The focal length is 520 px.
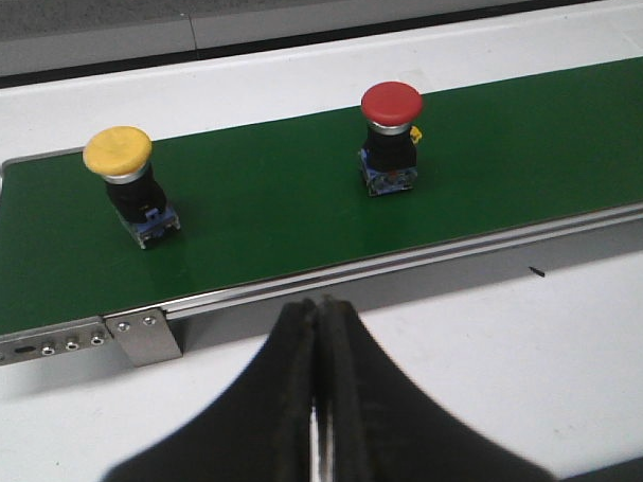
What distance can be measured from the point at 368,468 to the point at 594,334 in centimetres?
37.1

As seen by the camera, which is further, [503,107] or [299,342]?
[503,107]

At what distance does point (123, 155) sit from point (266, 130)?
147 mm

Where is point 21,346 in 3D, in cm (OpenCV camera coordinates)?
(-17.7, 6.2, 31.1)

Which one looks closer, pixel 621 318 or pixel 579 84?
pixel 621 318

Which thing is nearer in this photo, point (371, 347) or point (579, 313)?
point (371, 347)

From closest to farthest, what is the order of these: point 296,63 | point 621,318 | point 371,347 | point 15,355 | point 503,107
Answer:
point 371,347 < point 15,355 < point 621,318 < point 503,107 < point 296,63

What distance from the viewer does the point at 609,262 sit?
41.6 centimetres

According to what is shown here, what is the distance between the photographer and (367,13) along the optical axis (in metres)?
0.589

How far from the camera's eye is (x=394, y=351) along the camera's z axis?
1.232ft

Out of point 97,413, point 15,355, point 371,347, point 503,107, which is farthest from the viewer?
point 503,107

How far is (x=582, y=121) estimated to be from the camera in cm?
40.9

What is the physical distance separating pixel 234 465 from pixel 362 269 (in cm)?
28.5

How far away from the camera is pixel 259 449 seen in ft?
0.209

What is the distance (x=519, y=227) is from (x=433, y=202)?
0.191 ft

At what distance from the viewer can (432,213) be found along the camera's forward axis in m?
0.357

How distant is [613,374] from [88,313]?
1.135ft

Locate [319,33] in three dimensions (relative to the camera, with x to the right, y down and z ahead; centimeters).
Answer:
(-0.2, -24.2, 59.6)

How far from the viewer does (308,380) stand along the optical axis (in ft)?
0.294

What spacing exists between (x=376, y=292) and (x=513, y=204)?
0.118 meters

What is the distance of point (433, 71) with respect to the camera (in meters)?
0.566

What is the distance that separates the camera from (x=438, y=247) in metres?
0.345

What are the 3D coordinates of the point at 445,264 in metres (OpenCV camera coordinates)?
(0.099, 0.018, 0.416)
